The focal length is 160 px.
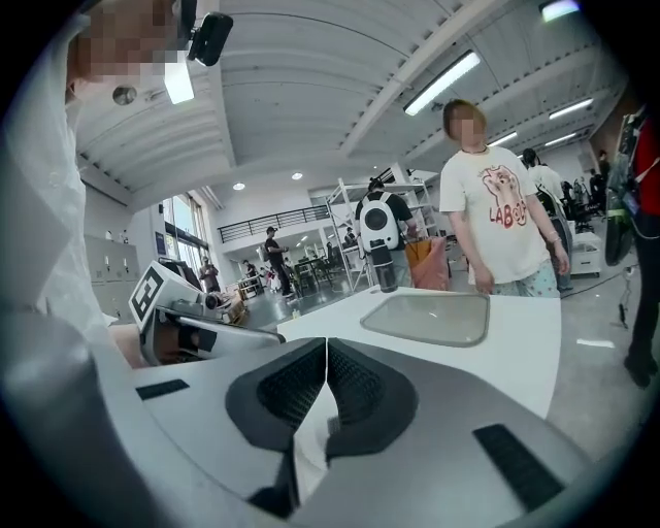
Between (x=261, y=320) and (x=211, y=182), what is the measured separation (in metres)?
2.494

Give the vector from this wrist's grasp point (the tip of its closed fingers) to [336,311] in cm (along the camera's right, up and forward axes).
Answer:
(4.1, -17.1, 57.4)

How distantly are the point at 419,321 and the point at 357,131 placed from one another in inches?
113.19

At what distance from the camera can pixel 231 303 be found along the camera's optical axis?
2.818m

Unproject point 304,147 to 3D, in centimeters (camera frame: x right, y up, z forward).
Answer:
(-42.8, 201.0, 237.1)

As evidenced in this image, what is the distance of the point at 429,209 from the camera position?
277.4cm

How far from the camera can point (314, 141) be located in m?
2.280

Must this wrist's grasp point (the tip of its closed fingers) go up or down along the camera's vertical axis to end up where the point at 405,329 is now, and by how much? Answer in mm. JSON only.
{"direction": "down", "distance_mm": 127}

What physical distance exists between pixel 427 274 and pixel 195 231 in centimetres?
685.6

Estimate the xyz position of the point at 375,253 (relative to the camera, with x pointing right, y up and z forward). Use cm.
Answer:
(21.5, 4.1, 69.8)

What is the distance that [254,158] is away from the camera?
6.711 ft

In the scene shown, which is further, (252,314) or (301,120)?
(252,314)

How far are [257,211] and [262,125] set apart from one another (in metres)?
4.301

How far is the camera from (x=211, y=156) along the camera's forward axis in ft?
5.705

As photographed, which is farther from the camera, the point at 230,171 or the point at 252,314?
the point at 252,314

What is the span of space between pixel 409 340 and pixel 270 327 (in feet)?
7.621

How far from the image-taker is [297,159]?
7.648ft

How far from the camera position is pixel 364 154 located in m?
2.876

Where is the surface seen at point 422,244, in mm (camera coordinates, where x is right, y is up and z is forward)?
(1006, 185, 1532)

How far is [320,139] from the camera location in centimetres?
226.5

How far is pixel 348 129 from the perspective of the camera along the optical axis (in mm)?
2143

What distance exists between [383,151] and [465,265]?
3.094m

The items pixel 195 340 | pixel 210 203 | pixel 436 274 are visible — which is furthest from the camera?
pixel 210 203

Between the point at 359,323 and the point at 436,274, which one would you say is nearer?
the point at 359,323

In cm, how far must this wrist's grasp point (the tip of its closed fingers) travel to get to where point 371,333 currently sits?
37.4

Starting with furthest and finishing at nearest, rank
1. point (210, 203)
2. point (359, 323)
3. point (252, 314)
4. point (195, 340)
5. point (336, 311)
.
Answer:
point (210, 203), point (252, 314), point (336, 311), point (359, 323), point (195, 340)

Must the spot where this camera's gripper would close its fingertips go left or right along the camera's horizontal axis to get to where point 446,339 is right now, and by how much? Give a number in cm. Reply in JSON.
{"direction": "right", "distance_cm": 26.1}
